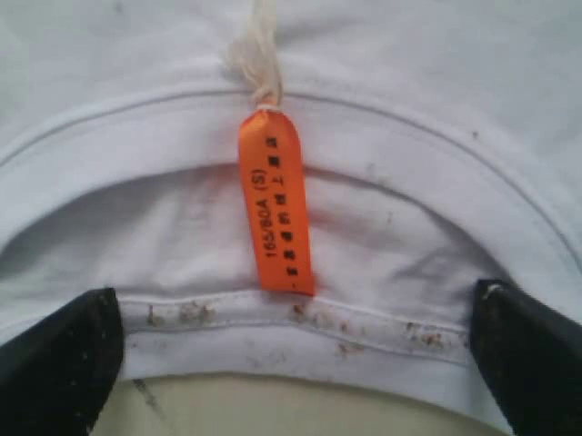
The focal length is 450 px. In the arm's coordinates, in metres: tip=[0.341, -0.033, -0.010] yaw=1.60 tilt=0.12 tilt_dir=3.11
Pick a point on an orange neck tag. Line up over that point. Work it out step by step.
Orange neck tag: pixel (269, 147)
Going straight down, the gripper lands at: (294, 309)
Offset right in the image: about -0.007 m
Offset up in the image: about 0.046 m
Image right, in the arm's axes = (cos(yaw), sin(yaw)) = (cos(1.60), sin(1.60)) = (-0.029, 1.000)
Image up, in the arm's axes = (-sin(yaw), cos(yaw)) = (-1.000, -0.029)
Move = offset right * image right + offset up * image up = -0.007 * (-0.029, 1.000) + 0.046 * (-1.000, -0.029) = (-0.046, -0.008) m
Goal = tip + move = (0.341, -0.033) + (-0.046, -0.008) = (0.295, -0.041) m
Distance to move = sqrt((-0.046)^2 + (-0.008)^2) = 0.047 m
Lined up already (within 0.02 m)? 0.047 >= 0.02, so no
